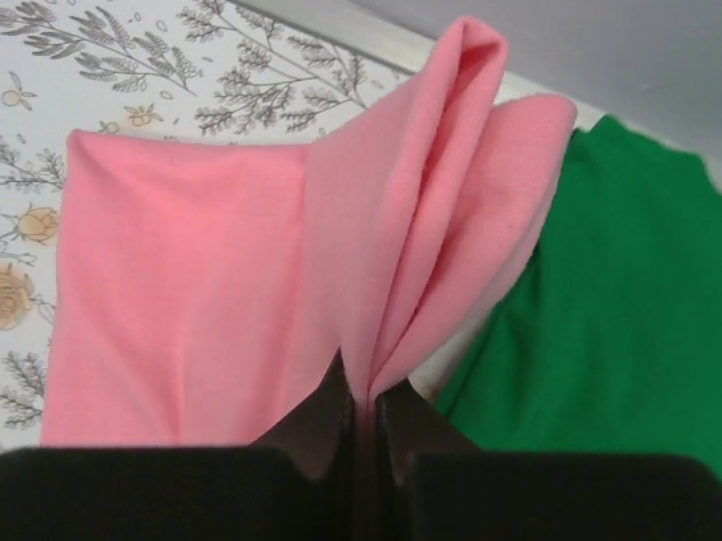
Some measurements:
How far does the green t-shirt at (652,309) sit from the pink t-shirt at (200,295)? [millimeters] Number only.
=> 195
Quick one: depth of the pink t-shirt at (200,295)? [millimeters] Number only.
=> 230
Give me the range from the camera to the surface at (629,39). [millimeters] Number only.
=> 228
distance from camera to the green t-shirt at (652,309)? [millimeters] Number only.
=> 219
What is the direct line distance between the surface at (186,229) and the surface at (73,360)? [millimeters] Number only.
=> 76
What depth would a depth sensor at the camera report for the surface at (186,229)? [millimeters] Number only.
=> 237
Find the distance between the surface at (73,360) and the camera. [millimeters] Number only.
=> 231
